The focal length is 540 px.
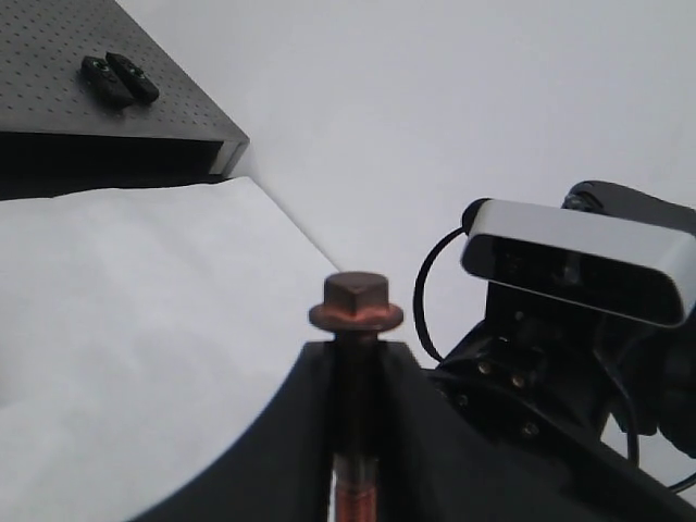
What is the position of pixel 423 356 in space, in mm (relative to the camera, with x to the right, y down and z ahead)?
(113, 179, 813)

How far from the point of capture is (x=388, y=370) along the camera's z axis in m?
0.10

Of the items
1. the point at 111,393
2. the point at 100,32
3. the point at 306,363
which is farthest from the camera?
the point at 100,32

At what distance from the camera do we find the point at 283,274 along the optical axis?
78.0cm

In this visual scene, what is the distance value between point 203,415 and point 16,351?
0.566 feet

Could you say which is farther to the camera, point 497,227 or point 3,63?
point 3,63

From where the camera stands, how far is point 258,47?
2.909 feet

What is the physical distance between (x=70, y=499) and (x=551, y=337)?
1.245ft

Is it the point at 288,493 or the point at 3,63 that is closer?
the point at 288,493

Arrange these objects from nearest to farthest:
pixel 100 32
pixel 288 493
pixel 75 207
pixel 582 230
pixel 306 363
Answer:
pixel 288 493 → pixel 306 363 → pixel 582 230 → pixel 75 207 → pixel 100 32

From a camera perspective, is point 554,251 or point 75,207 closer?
point 554,251

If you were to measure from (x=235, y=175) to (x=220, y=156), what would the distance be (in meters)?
0.06

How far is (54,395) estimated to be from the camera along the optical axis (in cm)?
45.2

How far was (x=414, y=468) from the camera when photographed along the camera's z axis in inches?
2.78

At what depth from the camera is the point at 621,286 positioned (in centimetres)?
16.4

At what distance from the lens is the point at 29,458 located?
1.331ft

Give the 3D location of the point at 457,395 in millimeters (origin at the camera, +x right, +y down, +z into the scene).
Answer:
(39, 56, 192)

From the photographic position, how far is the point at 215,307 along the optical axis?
64.5cm

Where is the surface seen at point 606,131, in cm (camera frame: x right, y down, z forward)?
(31.2, -13.0, 65.7)

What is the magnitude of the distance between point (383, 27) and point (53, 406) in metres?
0.62

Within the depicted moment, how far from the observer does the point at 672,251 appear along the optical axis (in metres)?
0.16

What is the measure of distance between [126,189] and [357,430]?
675mm

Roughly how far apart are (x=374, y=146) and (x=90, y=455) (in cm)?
54.7
